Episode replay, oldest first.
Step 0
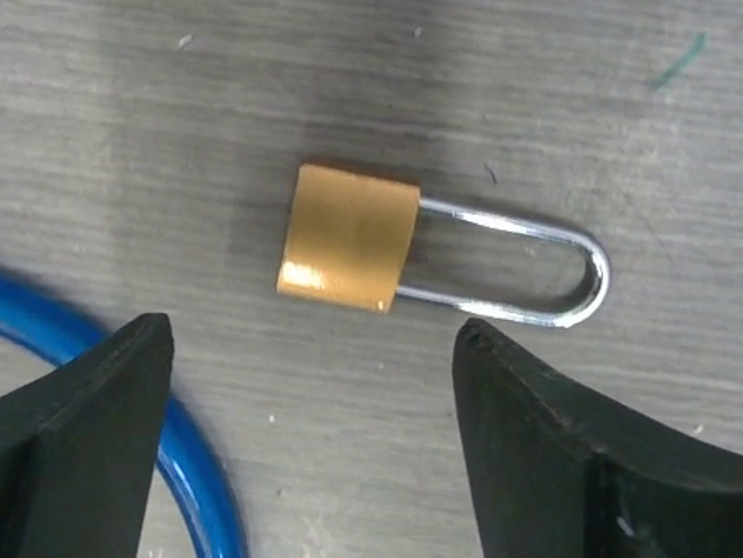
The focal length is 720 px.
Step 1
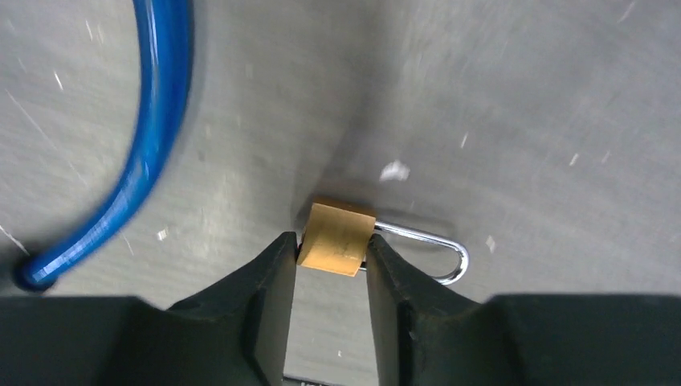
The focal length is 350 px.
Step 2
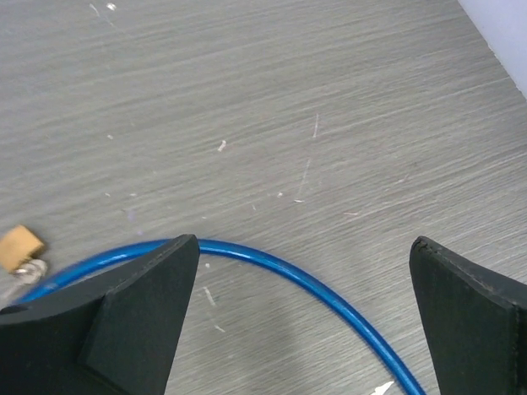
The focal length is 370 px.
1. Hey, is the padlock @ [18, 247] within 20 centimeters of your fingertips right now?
Nope
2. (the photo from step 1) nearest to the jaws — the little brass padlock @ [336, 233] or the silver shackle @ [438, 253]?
The little brass padlock
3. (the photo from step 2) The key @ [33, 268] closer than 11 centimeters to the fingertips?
Nope
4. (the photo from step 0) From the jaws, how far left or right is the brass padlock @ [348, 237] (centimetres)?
0.9 centimeters to the right
